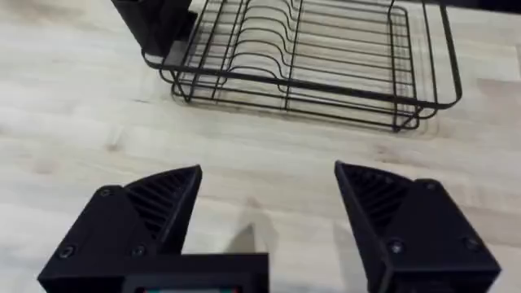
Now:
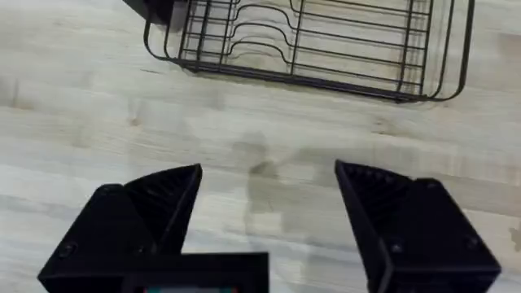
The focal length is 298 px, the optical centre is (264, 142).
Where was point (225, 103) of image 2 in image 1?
[216, 131]
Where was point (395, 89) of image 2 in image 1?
[391, 120]
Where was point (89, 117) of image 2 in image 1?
[63, 143]
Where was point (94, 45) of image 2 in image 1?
[87, 78]
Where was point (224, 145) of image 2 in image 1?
[212, 172]
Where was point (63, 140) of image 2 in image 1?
[25, 166]
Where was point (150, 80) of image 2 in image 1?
[139, 108]
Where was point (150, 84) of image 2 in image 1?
[138, 112]
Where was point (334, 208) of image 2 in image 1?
[342, 246]
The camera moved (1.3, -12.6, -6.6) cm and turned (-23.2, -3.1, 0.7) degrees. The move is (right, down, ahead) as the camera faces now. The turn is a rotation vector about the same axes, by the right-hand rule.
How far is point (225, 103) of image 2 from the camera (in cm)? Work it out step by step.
Same point in image 1: (216, 131)
Lens distortion: small
Without the rotation = (216, 131) rotated by (23.2, 3.1, -0.7) degrees = (228, 2)
Parallax in y = 2 - 103 = -101 px
Pixels from centre = 2 - 142 = -140 px
Depth = (focal length * move down - pixels from centre * move ahead) / parallax = (298 * (-12.6) - (-140) * (-6.6)) / (-101) = (-3754.8 - 924) / (-101) = -4678.8 / (-101) = 46.3 cm
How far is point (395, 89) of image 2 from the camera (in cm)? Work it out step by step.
Same point in image 1: (391, 120)
Lens distortion: small
Without the rotation = (391, 120) rotated by (23.2, 3.1, -0.7) degrees = (427, -17)
Parallax in y = -17 - 89 = -106 px
Pixels from centre = -17 - 142 = -159 px
Depth = (focal length * move down - pixels from centre * move ahead) / parallax = (298 * (-12.6) - (-159) * (-6.6)) / (-106) = (-3754.8 - 1049.4) / (-106) = -4804.2 / (-106) = 45.3 cm
